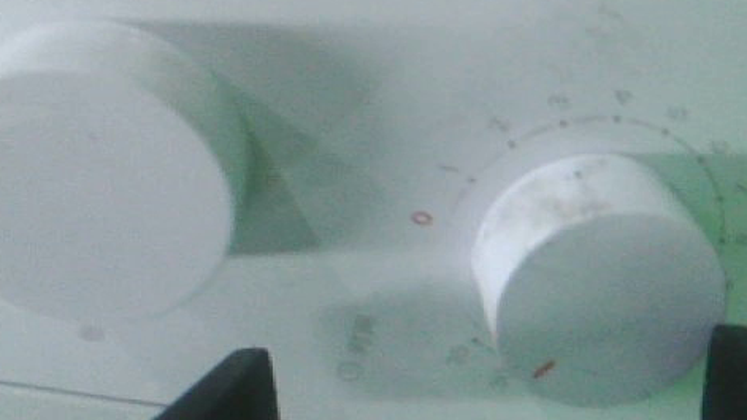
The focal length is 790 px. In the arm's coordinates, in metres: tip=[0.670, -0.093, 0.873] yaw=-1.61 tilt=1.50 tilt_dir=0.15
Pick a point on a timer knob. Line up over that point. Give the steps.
Timer knob: at (598, 281)
Where the gripper would land: (472, 393)
Gap right in the image ≈ 0.025 m
Gap up in the image ≈ 0.003 m
Image right, in the arm's axes = (cos(yaw), sin(yaw)) = (cos(-1.61), sin(-1.61)) = (-0.039, -0.999)
Image up, in the arm's axes = (-sin(yaw), cos(yaw)) = (0.999, -0.039)
Move = gap right · image right + gap up · image up = 0.025 · (-0.039, -0.999) + 0.003 · (0.999, -0.039) = (0.002, -0.025) m
Target = tip + move = (0.670, -0.093) + (0.002, -0.025) = (0.672, -0.118) m
Length of the move = √(0.002² + (-0.025)²) = 0.025 m
Lined up to begin with (within 0.02 m)? 0.025 ≥ 0.02, so no
